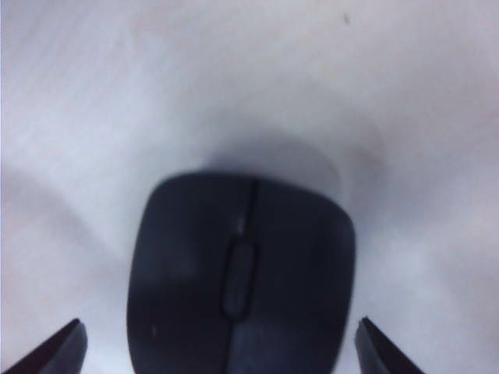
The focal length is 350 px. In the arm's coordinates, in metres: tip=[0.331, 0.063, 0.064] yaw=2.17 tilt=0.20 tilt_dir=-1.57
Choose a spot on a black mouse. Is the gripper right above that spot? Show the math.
Black mouse: at (239, 273)
Going straight down, the gripper lands at: (220, 323)
Gap right in the image: about 0.004 m
Gap up in the image: about 0.015 m
Image right, in the arm's axes = (cos(yaw), sin(yaw)) = (cos(2.17), sin(2.17)) = (-0.564, 0.826)
Image up, in the arm's axes = (-sin(yaw), cos(yaw)) = (-0.826, -0.564)
Move = gap right * image right + gap up * image up = 0.004 * (-0.564, 0.826) + 0.015 * (-0.826, -0.564) = (-0.015, -0.005) m
Goal = tip + move = (0.331, 0.063) + (-0.015, -0.005) = (0.316, 0.058) m
Length of the move = sqrt((-0.015)^2 + (-0.005)^2) = 0.016 m
Lined up (within 0.02 m)? 0.016 < 0.02, so yes
